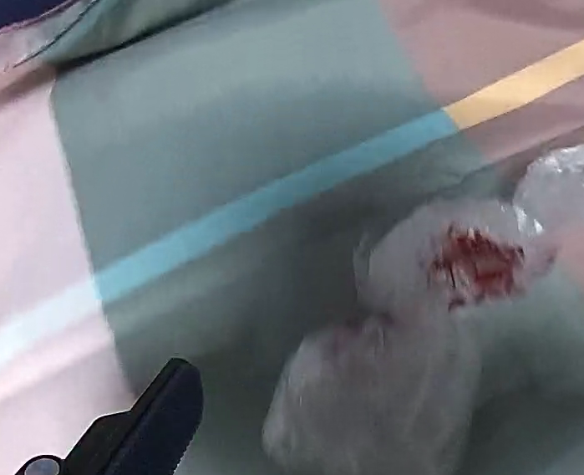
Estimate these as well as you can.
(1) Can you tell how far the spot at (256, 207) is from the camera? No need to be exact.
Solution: 19 cm from the camera.
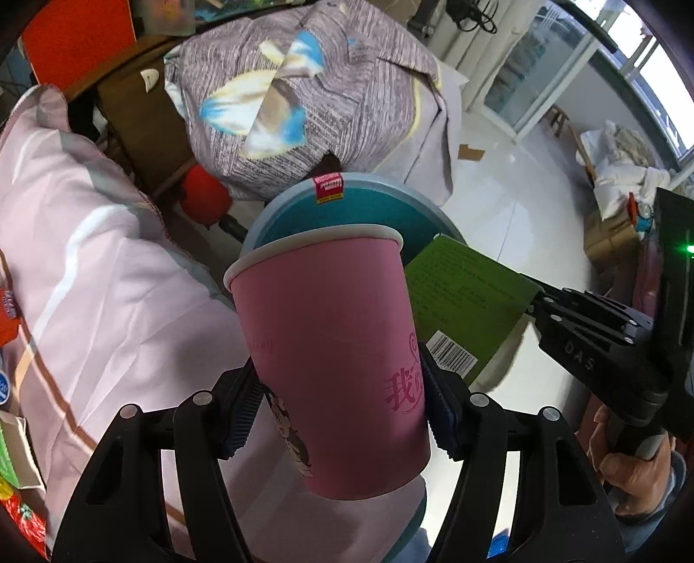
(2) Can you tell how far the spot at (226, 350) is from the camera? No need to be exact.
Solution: 13 cm from the camera.
